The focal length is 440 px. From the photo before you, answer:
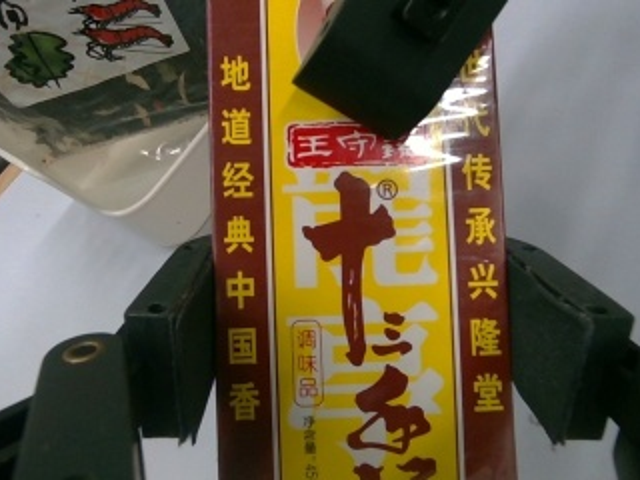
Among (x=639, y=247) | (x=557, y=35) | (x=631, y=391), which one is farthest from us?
(x=557, y=35)

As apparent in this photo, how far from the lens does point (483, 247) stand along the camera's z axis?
0.260 ft

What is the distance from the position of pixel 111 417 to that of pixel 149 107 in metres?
0.24

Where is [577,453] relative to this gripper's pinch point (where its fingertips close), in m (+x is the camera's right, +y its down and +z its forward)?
(0.083, 0.066, 0.038)

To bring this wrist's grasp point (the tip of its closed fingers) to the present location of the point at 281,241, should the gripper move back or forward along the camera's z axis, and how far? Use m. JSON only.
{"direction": "back", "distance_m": 0.035}

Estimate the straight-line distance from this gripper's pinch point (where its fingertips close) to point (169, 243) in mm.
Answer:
159

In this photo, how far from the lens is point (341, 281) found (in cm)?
7.8

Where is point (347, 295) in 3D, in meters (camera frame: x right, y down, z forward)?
(0.005, 0.010, 0.078)

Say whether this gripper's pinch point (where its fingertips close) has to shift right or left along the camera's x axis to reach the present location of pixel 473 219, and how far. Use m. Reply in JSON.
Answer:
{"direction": "right", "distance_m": 0.021}

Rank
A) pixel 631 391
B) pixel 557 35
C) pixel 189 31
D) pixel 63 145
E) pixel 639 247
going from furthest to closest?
pixel 63 145
pixel 557 35
pixel 189 31
pixel 639 247
pixel 631 391

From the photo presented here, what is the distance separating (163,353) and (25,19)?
214mm

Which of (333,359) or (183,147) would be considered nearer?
(333,359)

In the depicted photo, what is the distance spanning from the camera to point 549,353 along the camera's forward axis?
0.07 meters

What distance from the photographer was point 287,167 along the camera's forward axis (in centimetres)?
7.9

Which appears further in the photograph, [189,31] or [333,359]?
[189,31]

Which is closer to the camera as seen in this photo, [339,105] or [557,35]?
[339,105]

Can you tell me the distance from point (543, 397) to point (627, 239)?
14.0cm

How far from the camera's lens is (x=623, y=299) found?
16.9 cm

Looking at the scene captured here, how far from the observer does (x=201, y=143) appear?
8.65 inches

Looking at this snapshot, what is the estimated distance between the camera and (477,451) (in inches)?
3.07

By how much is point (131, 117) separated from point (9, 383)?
0.17 meters

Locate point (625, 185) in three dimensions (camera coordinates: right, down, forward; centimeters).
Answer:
(13.1, -2.4, 18.9)

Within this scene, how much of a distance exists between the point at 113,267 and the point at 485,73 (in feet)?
0.82

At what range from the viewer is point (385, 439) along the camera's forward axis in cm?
7.8

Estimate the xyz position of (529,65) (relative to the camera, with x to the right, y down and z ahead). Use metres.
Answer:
(0.113, -0.094, 0.236)

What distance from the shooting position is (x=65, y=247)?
0.957ft
